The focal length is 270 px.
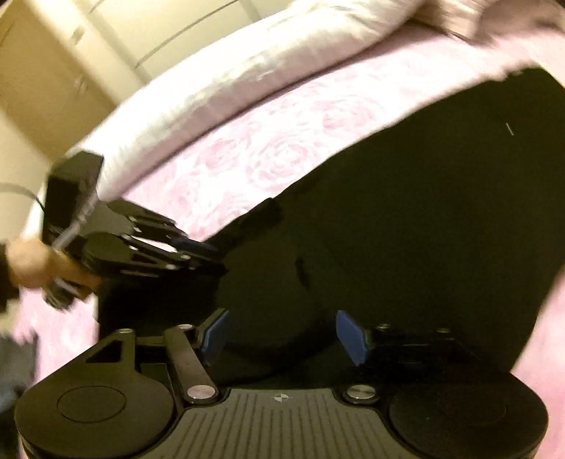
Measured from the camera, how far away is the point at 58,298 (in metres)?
0.200

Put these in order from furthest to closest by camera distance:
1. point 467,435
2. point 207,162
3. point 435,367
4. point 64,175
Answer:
1. point 207,162
2. point 64,175
3. point 435,367
4. point 467,435

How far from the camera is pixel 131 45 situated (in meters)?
1.244

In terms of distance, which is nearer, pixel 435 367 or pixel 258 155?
pixel 435 367

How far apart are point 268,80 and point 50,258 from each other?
43.0cm

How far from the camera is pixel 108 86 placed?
55.12 inches

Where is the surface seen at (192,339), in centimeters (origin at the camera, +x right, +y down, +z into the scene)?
(-3.3, 3.9, 8.8)

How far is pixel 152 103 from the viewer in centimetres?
46.5

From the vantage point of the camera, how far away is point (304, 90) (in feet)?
1.353

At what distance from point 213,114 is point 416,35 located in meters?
0.450

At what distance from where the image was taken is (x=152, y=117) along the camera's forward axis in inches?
18.02

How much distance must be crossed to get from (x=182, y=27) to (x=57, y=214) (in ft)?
5.631

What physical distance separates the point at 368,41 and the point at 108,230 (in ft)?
1.737

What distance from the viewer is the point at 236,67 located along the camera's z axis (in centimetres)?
42.0

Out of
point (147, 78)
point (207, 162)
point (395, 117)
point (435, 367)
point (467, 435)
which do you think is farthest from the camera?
point (147, 78)

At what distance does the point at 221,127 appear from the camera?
46.3cm

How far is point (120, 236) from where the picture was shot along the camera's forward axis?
22.6cm

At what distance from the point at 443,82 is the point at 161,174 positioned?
48.5 cm

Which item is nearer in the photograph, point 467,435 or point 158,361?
point 467,435

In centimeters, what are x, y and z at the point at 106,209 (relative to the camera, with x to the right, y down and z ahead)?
(-18.3, -2.4, 24.2)

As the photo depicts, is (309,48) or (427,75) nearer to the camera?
(427,75)

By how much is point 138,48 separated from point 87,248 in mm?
1783

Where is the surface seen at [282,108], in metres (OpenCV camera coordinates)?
(0.000, -0.193, 0.402)
